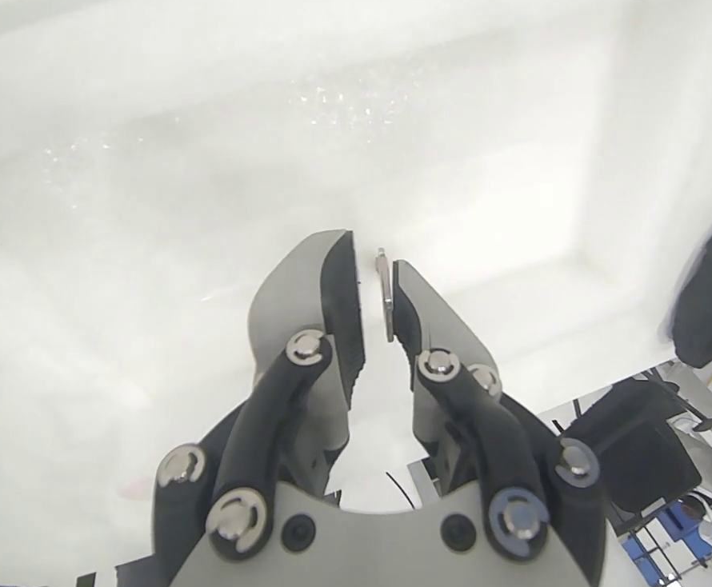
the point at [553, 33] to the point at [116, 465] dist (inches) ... 11.3
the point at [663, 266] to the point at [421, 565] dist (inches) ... 11.2
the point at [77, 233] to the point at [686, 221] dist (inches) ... 12.4
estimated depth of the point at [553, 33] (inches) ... 4.4
